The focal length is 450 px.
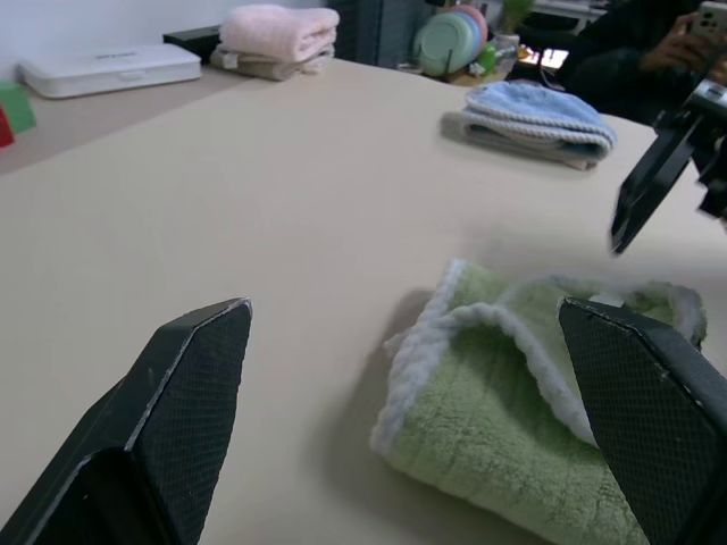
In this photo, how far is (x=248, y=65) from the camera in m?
0.633

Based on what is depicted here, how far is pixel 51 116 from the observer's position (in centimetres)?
47.1

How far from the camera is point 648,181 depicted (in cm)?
17.7

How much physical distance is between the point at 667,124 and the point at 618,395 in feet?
0.548

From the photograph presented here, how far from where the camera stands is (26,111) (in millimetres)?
435

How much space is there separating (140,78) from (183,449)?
24.13 inches

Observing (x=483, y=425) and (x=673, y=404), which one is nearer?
(x=673, y=404)

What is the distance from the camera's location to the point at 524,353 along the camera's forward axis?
0.179 m

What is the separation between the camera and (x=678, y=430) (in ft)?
0.208

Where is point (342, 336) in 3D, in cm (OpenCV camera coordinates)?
(-1.1, 3.4, 24.7)

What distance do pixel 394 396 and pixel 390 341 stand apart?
6.7cm

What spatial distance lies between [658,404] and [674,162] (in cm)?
15.4

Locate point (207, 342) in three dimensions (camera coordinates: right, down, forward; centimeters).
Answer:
(-2.7, 1.2, 7.7)

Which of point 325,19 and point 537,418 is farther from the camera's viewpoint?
point 325,19

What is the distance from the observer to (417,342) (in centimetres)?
18.7

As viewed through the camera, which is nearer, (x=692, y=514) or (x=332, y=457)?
(x=692, y=514)

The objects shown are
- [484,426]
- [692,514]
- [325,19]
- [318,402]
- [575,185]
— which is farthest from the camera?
[325,19]

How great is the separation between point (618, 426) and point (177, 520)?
0.073 m

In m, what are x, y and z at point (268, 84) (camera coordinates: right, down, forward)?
(-0.132, -0.267, 0.625)

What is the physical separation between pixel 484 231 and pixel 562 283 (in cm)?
11.9

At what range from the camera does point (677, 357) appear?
0.068 m

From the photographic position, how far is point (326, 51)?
2.348 feet

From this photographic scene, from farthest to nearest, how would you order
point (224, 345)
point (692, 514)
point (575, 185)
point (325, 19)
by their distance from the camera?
point (325, 19) > point (575, 185) > point (224, 345) > point (692, 514)
